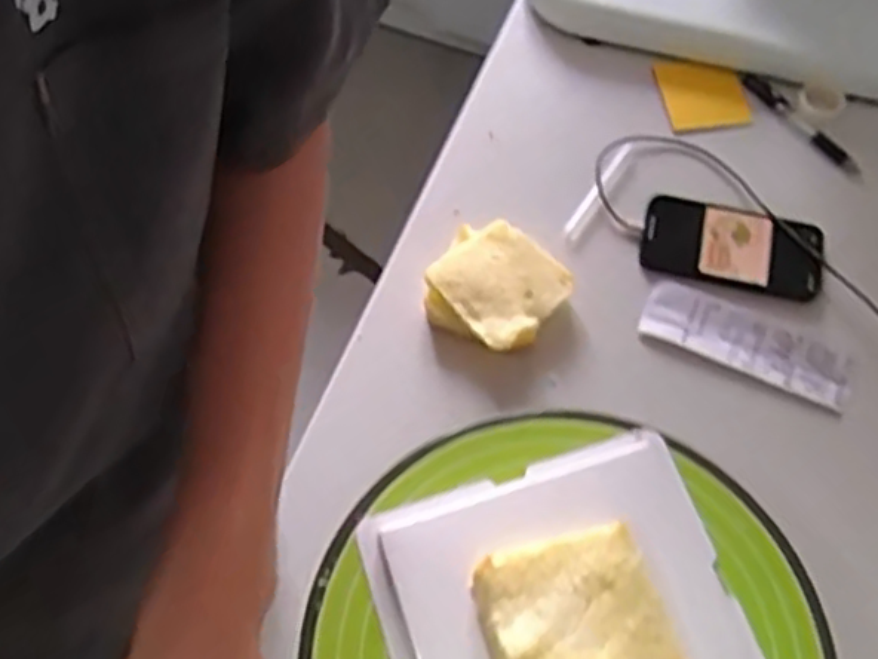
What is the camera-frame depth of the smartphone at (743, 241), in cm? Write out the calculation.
Opposite edges: (642, 231), (822, 268)
Real size parallel to the image plane ≈ 15.2 cm
Size in the image = √((822 - 642)² + (268 - 231)²) = 184 px
Focal length ≈ 920 px
Depth = focal length × real size / size in the image = 920 × 15.2 / 184 = 76.0 cm
